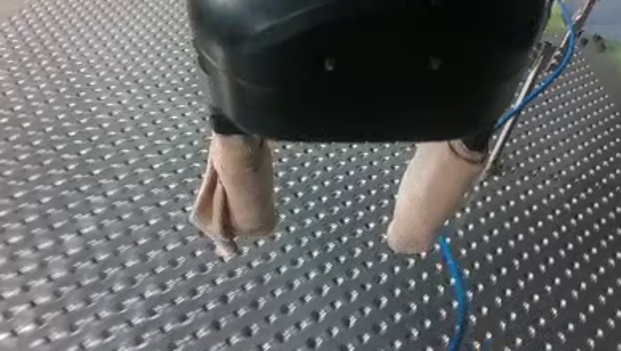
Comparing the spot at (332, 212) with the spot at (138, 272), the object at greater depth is the spot at (332, 212).
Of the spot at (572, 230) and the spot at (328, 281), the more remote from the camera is the spot at (572, 230).
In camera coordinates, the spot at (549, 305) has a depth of 34.5 cm.
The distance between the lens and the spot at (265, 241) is 35.6 cm.
